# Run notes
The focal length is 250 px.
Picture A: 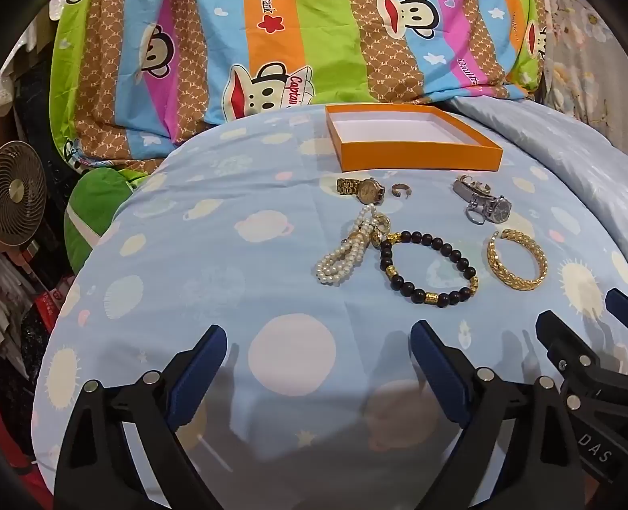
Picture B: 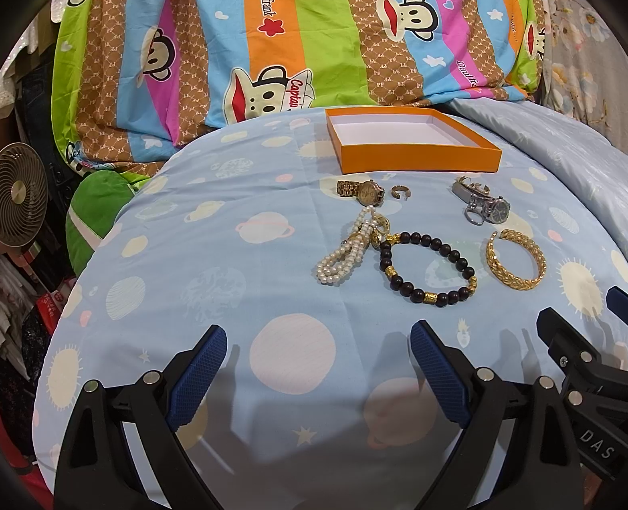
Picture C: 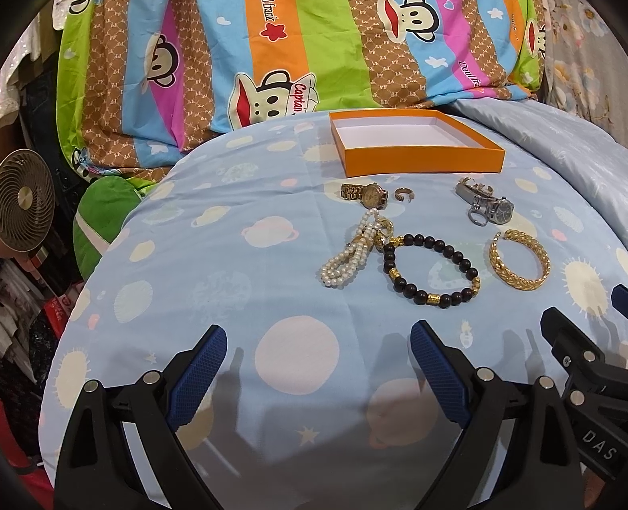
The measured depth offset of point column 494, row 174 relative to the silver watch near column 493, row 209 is 62mm.
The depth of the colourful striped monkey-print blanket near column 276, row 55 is 445mm.
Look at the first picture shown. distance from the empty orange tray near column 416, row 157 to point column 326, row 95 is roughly 355mm
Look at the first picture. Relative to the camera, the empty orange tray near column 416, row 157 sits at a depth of 236mm.
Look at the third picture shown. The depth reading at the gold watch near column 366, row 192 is 215mm.
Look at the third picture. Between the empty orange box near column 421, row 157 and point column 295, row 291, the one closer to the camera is point column 295, row 291.
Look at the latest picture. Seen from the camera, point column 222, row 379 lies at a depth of 120mm.
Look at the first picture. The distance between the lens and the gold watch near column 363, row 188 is 210mm.
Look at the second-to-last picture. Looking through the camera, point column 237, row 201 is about 240mm away.
